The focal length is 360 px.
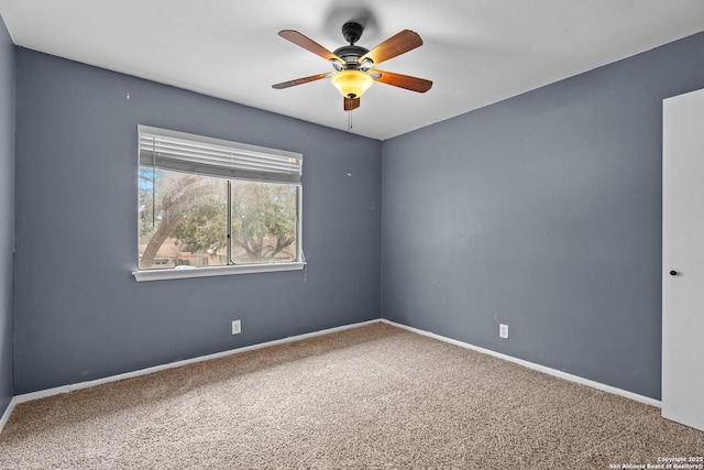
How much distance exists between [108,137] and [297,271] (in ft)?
6.59

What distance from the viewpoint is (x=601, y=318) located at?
8.57ft

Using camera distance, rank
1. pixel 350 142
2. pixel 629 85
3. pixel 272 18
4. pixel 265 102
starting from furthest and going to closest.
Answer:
pixel 350 142
pixel 265 102
pixel 629 85
pixel 272 18

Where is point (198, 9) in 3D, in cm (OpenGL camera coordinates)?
(-84, 124, -195)

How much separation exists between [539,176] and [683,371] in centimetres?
161

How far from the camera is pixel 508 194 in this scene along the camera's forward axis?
10.5ft

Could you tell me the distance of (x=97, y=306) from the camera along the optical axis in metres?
2.64

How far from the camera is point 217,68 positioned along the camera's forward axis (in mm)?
2645

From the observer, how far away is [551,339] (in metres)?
2.90

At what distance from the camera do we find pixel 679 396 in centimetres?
211

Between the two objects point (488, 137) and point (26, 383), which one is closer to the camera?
point (26, 383)

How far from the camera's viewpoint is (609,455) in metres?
1.80

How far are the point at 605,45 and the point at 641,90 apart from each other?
0.42 meters

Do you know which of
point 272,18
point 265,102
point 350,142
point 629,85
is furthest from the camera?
point 350,142

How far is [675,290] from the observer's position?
2.14m

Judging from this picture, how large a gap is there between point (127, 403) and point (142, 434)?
477mm

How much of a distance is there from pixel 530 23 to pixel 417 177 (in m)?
2.11

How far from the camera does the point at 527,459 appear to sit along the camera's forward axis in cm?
177

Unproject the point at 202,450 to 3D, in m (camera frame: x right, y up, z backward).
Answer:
(-0.77, -1.12, -1.85)

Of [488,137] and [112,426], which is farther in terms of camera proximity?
[488,137]

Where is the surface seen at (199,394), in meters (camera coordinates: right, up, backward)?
(-1.06, -1.11, -2.48)

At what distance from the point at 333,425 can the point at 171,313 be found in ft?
5.66
